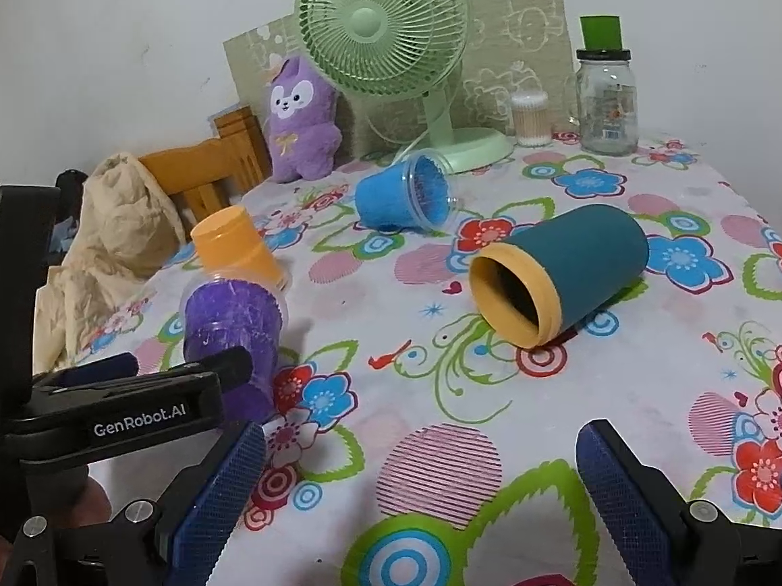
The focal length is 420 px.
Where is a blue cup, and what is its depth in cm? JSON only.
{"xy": [409, 193], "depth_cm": 34.7}
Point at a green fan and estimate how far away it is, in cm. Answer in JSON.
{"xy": [380, 7], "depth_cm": 35.8}
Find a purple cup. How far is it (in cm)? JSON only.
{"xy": [241, 324], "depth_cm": 21.1}
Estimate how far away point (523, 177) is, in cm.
45.5
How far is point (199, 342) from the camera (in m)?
0.200
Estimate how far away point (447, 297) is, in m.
0.292
